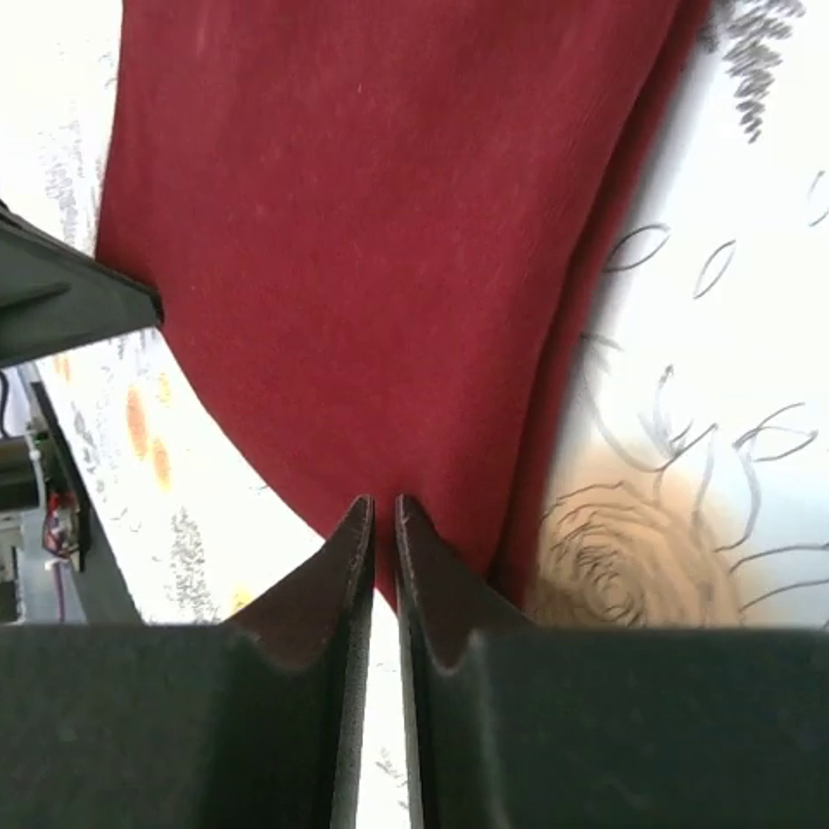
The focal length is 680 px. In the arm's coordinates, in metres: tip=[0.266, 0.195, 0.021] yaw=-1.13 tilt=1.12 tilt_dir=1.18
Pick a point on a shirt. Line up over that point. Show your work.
Shirt: at (392, 225)
Where the gripper would land: (400, 506)
Offset right in the picture ~ -0.007 m
Offset up in the picture ~ 0.062 m
Picture right, in the arm's axes = (cos(yaw), sin(yaw)) = (cos(-1.13), sin(-1.13)) = (0.427, -0.904)
Picture up, in the arm's axes = (-sin(yaw), cos(yaw)) = (0.904, 0.427)
Move = offset right * picture right + offset up * picture up = -0.007 * (0.427, -0.904) + 0.062 * (0.904, 0.427) = (0.053, 0.033) m
Goal = tip + move = (0.266, 0.195) + (0.053, 0.033) = (0.319, 0.228) m
Distance to move = sqrt(0.053**2 + 0.033**2) = 0.062 m
Lined up before the move (within 0.02 m)? 0.062 >= 0.02, so no
